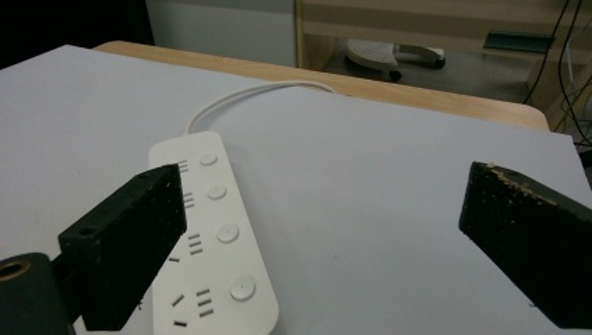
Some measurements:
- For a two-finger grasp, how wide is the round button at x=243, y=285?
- 14 mm.
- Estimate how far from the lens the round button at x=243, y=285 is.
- 176 mm.
